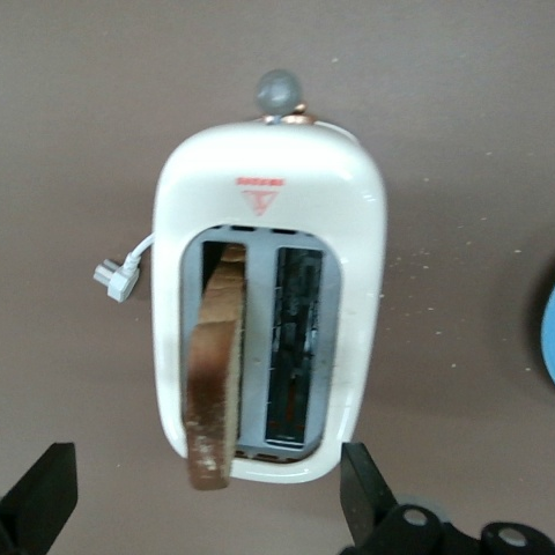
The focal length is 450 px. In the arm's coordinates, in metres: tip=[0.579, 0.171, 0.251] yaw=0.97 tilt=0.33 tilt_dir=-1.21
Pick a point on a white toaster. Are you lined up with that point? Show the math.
White toaster: pixel (271, 300)
Going straight down, the gripper lands at: (234, 384)
Gap right in the picture ≈ 0.009 m
Gap up in the picture ≈ 0.017 m
Picture right, in the arm's axes = (cos(yaw), sin(yaw)) = (cos(0.97), sin(0.97)) = (0.565, 0.825)
Picture up, in the arm's axes = (-sin(yaw), cos(yaw)) = (-0.825, 0.565)
Move = gap right × picture right + gap up × picture up = 0.009 × (0.565, 0.825) + 0.017 × (-0.825, 0.565) = (-0.009, 0.017) m
New position = tip + move = (0.579, 0.171) + (-0.009, 0.017) = (0.570, 0.188) m
Distance to move = √((-0.009)² + 0.017²) = 0.019 m
Lined up (within 0.02 m)? 0.019 < 0.02, so yes
